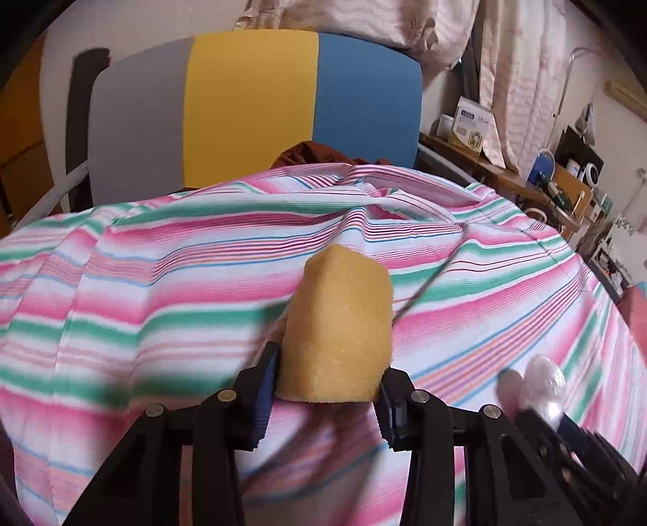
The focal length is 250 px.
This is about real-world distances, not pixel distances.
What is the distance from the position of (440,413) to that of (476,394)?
0.10 m

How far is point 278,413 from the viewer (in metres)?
0.11

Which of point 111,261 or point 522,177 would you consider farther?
point 522,177

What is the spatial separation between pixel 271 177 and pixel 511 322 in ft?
0.95

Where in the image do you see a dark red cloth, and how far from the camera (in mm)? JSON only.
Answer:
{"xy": [311, 153], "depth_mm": 426}

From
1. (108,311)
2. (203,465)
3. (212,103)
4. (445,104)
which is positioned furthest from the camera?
(445,104)

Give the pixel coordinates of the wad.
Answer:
(541, 384)

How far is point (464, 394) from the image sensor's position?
133mm

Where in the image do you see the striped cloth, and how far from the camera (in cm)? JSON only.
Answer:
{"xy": [161, 307], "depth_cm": 14.7}

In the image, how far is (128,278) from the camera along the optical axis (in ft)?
0.53

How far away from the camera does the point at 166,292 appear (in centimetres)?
15.6

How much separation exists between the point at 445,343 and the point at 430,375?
3.1 centimetres

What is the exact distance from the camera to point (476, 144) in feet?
2.57

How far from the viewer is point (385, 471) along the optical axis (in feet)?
0.31

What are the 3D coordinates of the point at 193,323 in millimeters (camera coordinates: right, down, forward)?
(-81, 25, 141)

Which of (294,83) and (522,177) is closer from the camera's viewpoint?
(294,83)

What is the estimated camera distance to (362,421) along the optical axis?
4.37 inches

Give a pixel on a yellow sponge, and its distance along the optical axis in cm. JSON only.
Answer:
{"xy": [340, 323], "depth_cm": 10.0}

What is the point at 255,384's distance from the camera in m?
0.08

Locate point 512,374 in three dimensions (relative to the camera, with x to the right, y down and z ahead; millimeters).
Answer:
(153, 73, 145)

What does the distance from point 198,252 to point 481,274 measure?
0.904ft
